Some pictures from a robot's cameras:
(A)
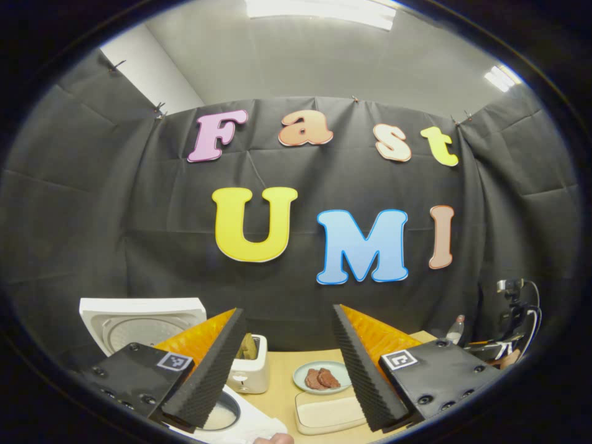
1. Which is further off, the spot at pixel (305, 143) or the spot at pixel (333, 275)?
The spot at pixel (305, 143)
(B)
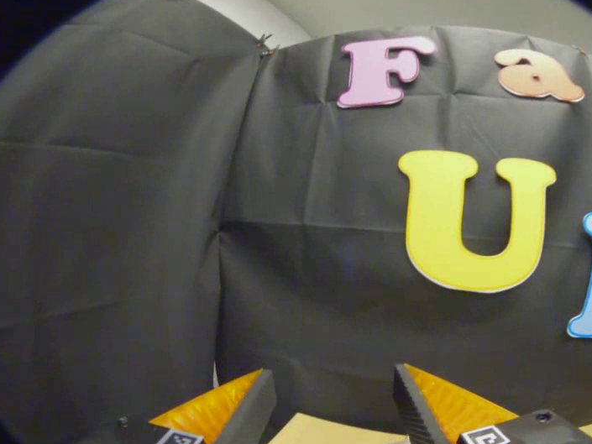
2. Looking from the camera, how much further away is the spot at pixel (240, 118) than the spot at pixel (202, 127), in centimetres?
12.1 centimetres
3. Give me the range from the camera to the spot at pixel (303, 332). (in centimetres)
59.5 centimetres
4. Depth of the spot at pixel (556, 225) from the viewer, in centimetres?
34.5 centimetres
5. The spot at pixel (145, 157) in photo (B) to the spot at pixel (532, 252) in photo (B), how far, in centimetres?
88.4 centimetres
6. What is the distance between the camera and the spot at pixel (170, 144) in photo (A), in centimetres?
82.7 centimetres
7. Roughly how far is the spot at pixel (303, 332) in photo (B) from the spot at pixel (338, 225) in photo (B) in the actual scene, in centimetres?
30.3 centimetres
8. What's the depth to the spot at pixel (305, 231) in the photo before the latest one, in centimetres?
72.6 centimetres
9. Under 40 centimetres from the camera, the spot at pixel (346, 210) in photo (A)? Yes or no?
No
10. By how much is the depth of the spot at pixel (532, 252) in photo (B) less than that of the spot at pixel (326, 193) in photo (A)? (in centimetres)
38.9 centimetres
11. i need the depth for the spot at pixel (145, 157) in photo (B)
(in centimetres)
57.3 centimetres
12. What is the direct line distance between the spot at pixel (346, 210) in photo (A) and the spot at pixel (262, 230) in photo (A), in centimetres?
33.4 centimetres
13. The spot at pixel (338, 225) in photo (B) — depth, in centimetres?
59.3 centimetres
